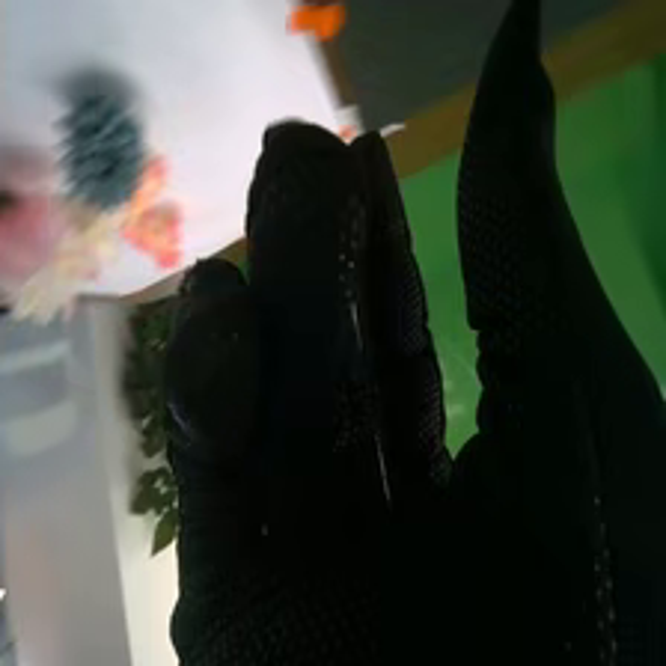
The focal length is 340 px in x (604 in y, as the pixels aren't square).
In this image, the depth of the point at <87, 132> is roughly 14.7 centimetres.
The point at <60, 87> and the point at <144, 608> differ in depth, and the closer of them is the point at <60, 87>.
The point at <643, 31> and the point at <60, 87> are 41.7 centimetres apart.
